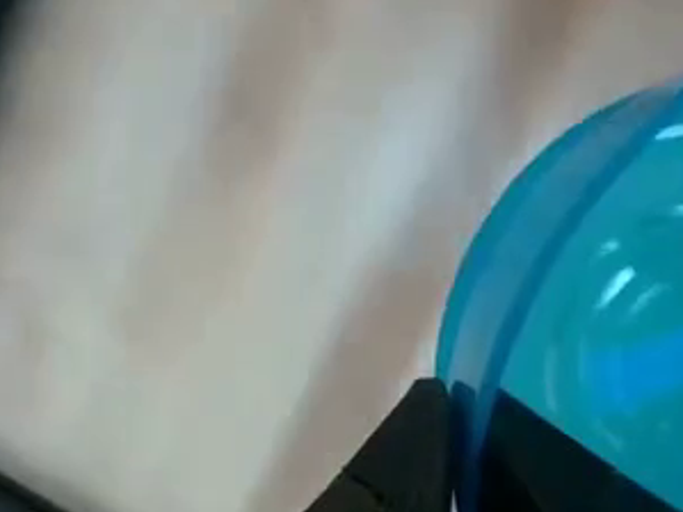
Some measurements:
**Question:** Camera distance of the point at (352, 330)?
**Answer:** 31.1 centimetres.

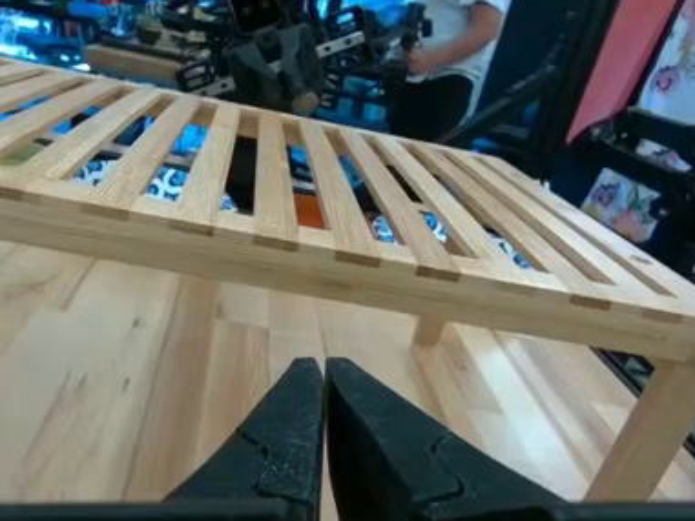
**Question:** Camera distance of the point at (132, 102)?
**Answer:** 32.3 centimetres.

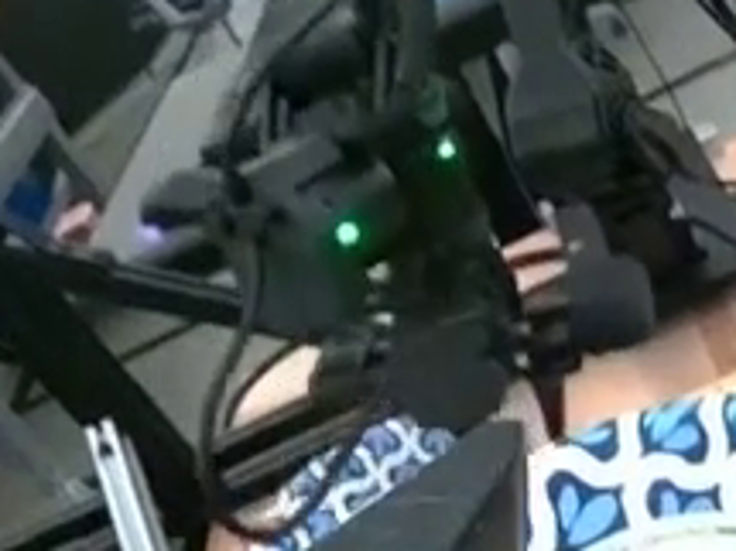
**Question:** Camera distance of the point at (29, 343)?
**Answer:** 71.3 centimetres.

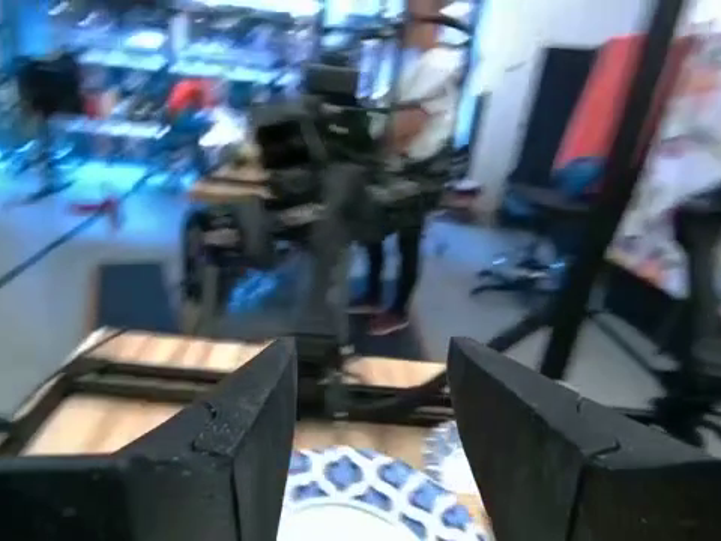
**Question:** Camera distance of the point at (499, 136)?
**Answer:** 521.8 centimetres.

